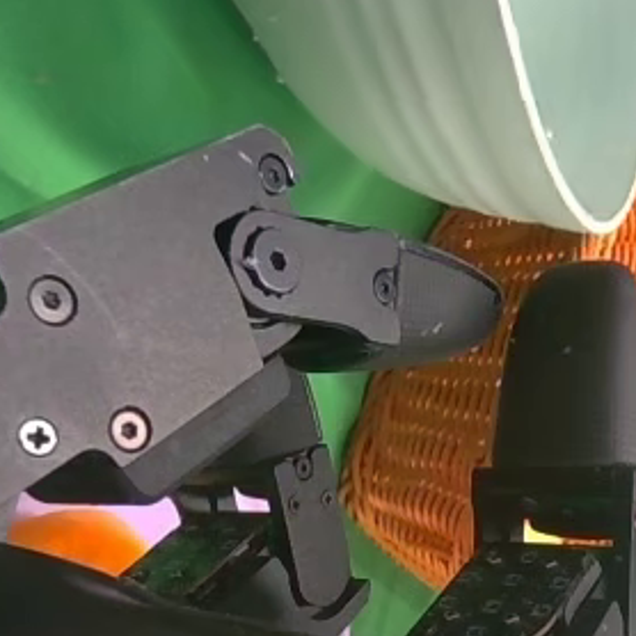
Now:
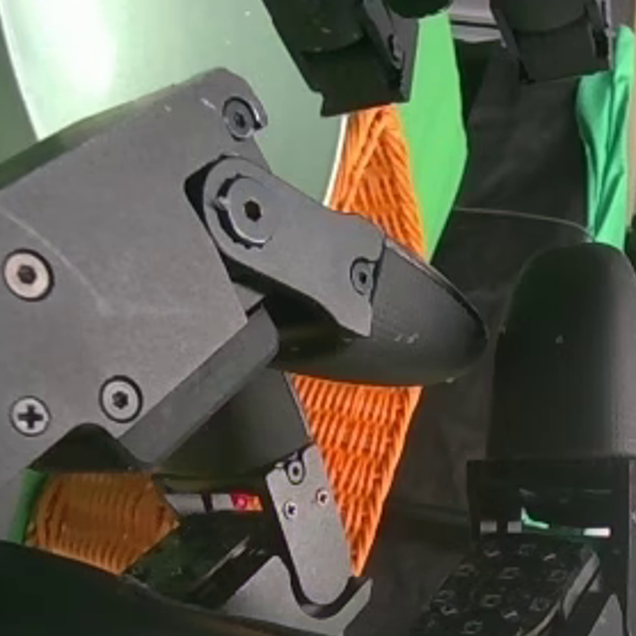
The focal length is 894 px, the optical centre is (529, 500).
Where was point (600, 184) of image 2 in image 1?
out of view
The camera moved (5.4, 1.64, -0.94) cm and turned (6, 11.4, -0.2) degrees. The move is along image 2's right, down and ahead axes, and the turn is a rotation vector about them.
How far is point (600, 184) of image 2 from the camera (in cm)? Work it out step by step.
Match in image 1: out of view, so can't triangulate
Depth: about 121.9 cm
